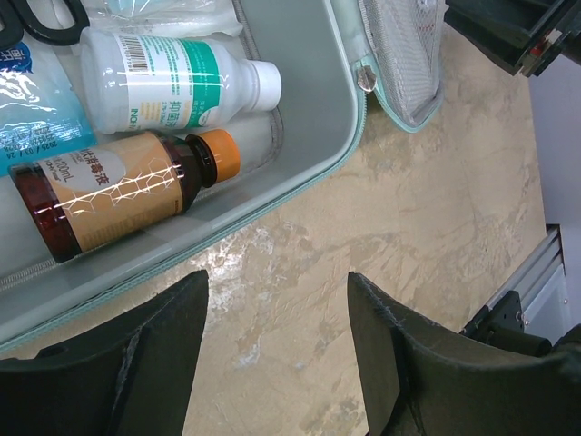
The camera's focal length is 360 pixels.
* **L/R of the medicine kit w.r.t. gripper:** Right
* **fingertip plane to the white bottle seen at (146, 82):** 2.7 inches
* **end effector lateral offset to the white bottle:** Left: 2.3 inches
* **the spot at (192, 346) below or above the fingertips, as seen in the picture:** Below
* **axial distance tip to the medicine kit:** 4.3 inches
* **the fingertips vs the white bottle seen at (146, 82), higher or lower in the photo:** Lower
